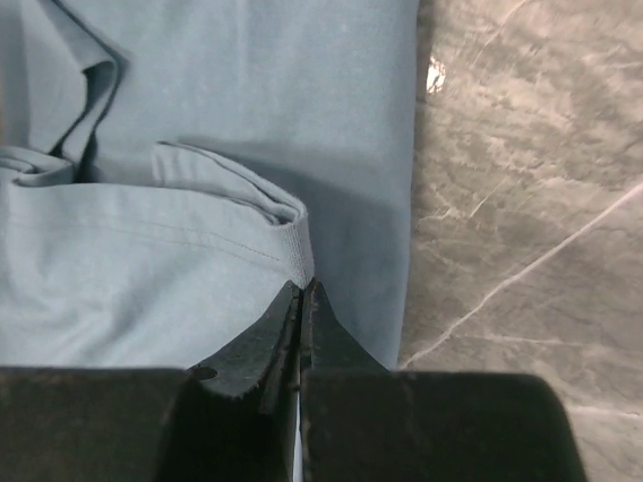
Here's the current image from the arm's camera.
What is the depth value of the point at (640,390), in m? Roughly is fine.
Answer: approximately 0.17 meters
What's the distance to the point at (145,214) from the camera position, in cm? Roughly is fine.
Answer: approximately 22 centimeters
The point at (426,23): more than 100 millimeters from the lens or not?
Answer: yes
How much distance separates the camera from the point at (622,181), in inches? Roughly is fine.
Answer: approximately 6 inches
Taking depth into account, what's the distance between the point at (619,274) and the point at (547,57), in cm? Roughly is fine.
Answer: approximately 8 centimeters
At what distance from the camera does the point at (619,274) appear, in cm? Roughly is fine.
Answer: approximately 17 centimeters
